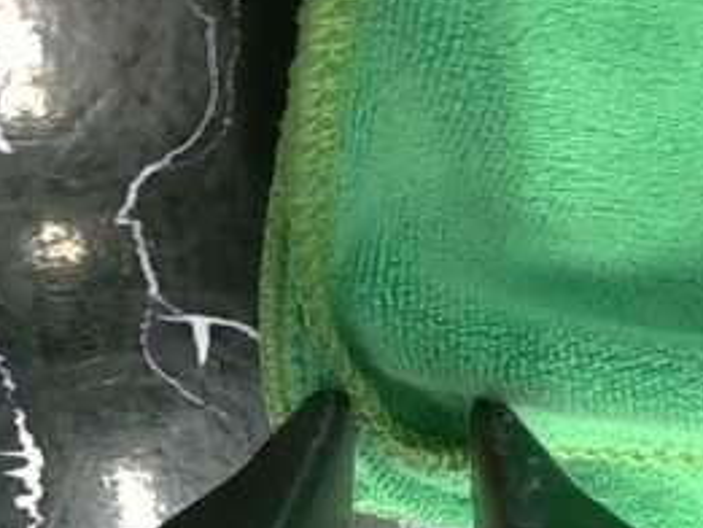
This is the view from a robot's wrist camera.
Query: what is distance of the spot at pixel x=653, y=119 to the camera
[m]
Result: 0.132 m
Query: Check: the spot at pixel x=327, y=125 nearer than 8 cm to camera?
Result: No
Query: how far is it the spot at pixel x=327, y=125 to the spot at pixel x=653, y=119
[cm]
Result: 4.2 cm
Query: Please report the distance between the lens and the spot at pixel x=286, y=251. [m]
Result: 0.136 m
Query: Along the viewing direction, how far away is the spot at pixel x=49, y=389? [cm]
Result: 15.5 cm
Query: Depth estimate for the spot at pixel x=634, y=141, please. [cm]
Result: 13.4 cm
